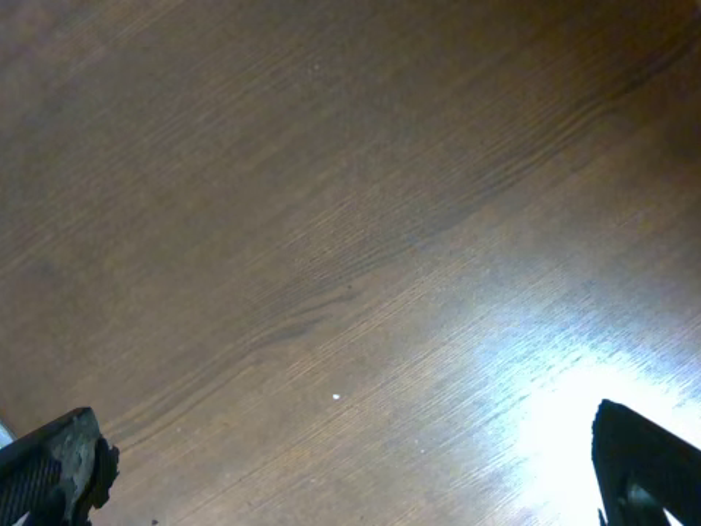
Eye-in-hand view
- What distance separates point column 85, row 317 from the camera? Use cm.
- approximately 37.1 cm
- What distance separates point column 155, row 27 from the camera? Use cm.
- approximately 37.1 cm
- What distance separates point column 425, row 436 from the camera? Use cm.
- approximately 39.3 cm
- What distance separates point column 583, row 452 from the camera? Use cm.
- approximately 9.3 cm
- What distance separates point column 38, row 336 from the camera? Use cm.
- approximately 36.9 cm
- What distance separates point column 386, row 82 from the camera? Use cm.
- approximately 38.5 cm
